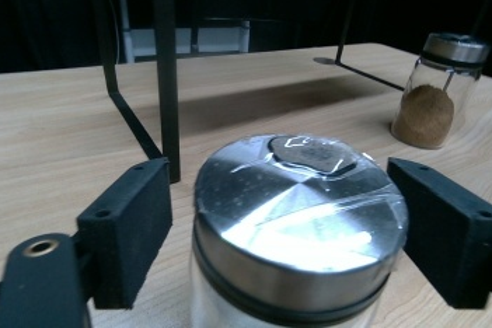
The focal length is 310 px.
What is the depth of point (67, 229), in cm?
17.3
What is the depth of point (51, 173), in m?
0.21
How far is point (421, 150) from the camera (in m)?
0.27
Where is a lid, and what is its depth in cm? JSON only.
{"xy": [450, 46], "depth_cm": 24.3}
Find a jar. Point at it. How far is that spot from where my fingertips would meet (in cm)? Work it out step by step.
Where the fingertips would meet: at (272, 180), depth ≈ 11.4 cm
Jar: at (446, 74), depth ≈ 24.9 cm
Forward = object depth - fingertip depth = 24.9 - 11.4 = 13.5 cm
Right of the fingertips ≈ 15.5 cm
Down from the fingertips ≈ -7.8 cm
Distance = √(forward² + right² + down²) = √(13.5² + 15.5² + (-7.8)²) = 22.0 cm
